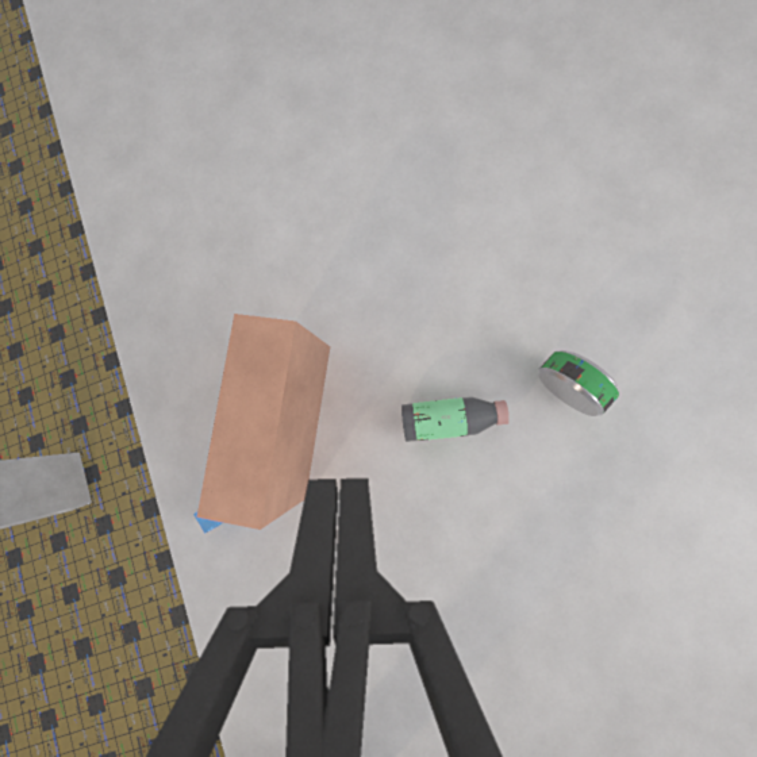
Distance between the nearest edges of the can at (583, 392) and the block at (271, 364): 269 mm
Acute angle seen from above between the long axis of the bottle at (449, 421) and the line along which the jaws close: 5 deg
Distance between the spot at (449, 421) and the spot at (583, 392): 147 mm
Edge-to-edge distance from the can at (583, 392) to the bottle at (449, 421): 50 mm
